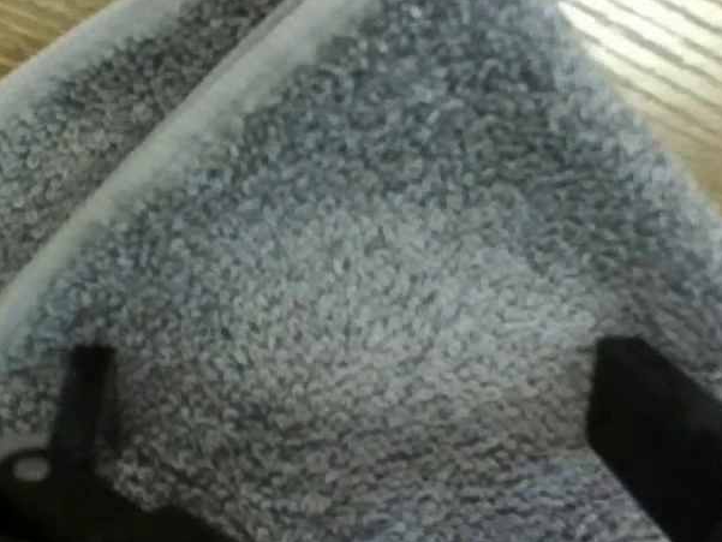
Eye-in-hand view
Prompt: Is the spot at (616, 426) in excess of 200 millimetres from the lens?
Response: nope

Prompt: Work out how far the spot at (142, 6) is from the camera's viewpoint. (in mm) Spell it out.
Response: one hundred forty-six millimetres

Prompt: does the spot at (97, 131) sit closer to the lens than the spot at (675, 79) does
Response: yep

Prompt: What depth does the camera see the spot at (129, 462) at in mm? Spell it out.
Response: one hundred fifty-seven millimetres

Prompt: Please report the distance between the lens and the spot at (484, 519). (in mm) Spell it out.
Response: one hundred seventy-five millimetres

